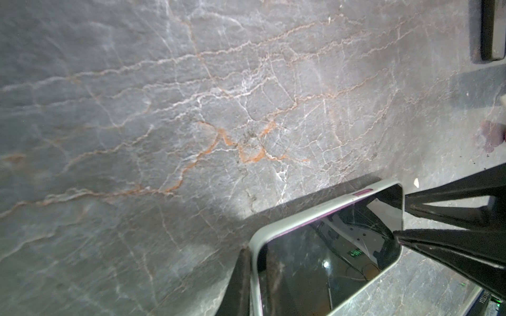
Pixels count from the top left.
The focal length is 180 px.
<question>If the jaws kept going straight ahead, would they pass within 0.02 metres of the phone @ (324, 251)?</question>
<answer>no</answer>
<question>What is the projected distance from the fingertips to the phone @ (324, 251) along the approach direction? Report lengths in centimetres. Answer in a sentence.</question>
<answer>The approach-axis offset between the TCP and the phone @ (324, 251) is 1.7 centimetres.</answer>
